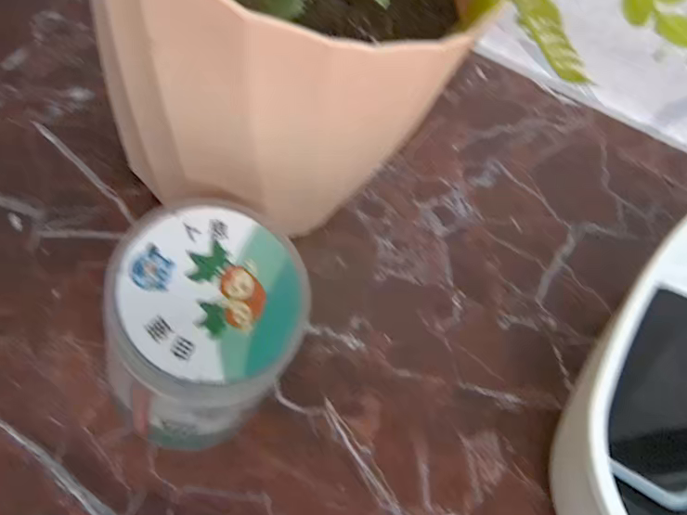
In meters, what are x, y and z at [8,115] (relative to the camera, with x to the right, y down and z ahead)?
(-0.193, -0.079, 0.366)

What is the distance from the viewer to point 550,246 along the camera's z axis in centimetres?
45.6

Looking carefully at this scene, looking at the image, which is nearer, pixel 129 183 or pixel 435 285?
pixel 129 183

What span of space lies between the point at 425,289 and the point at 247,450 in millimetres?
146

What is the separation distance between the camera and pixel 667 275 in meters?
0.469

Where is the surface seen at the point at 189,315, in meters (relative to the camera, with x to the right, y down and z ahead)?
(-0.061, 0.020, 0.258)

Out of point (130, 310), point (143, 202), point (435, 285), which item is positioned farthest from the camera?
point (435, 285)

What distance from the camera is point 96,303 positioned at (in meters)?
0.336

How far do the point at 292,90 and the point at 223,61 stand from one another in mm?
28

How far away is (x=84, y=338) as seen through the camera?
327 mm

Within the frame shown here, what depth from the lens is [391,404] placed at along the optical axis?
1.191 ft

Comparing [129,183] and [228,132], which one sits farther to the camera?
[129,183]

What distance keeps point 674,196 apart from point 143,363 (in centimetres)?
47.1

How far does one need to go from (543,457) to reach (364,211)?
0.179 m

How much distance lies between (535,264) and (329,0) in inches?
10.12

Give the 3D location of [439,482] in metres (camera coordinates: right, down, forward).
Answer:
(0.053, 0.114, 0.353)

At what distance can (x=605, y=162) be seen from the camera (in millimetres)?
518

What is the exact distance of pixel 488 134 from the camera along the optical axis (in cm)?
48.9

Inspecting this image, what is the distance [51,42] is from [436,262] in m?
0.282

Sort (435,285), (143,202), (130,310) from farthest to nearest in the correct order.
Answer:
(435,285), (143,202), (130,310)

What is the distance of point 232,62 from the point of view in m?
0.227

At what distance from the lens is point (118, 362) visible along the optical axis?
0.264 metres
